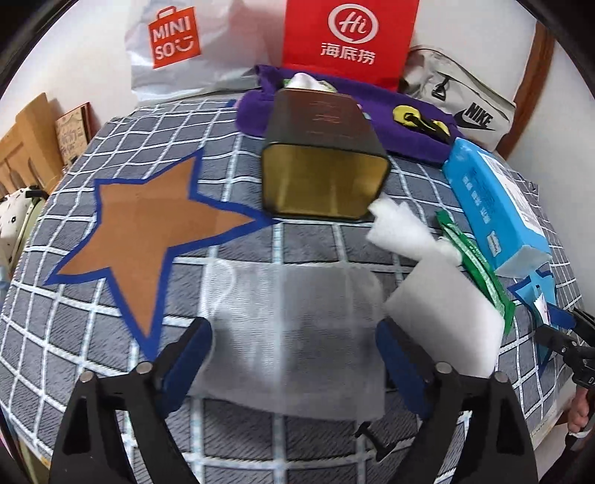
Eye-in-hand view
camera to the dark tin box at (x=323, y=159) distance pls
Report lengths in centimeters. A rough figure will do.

12cm.

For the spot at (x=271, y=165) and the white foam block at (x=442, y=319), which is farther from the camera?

The spot at (x=271, y=165).

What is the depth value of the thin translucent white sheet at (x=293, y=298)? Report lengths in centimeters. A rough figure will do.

13cm.

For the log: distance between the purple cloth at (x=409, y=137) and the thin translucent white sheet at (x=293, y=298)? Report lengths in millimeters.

221mm.

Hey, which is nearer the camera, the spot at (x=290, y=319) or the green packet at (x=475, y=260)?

The spot at (x=290, y=319).

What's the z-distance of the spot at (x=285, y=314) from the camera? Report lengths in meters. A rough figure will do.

0.12m.

